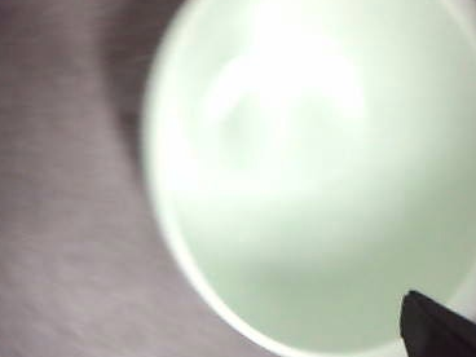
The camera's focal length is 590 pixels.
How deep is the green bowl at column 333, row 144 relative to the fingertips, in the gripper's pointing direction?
It's 4.8 inches.
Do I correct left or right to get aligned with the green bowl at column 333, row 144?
Should be right.
